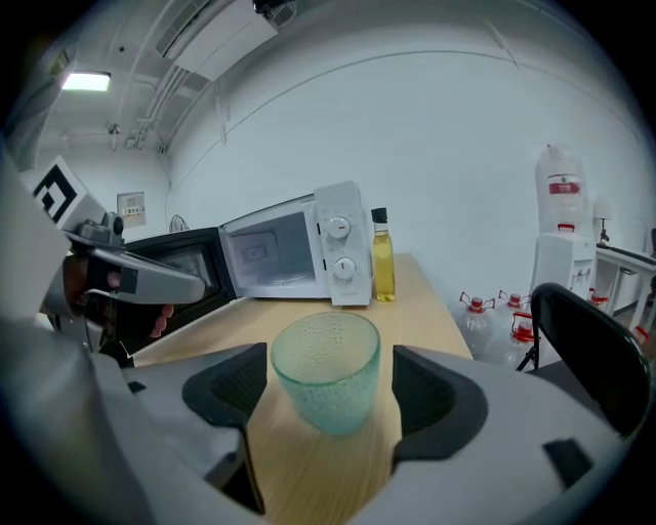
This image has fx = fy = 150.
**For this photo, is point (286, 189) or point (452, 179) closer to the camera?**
Point (452, 179)

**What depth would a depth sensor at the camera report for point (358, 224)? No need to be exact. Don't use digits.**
Twenty-six centimetres

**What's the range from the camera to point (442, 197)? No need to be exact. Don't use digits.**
Sixty-seven centimetres

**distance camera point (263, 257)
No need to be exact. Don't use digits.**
Sixty-one centimetres

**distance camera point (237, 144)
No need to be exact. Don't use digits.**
One hundred five centimetres

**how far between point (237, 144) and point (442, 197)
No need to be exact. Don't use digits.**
One hundred sixty-three centimetres

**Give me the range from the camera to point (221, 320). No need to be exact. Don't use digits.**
Thirty-four centimetres

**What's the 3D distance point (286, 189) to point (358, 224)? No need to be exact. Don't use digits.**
Ninety-three centimetres

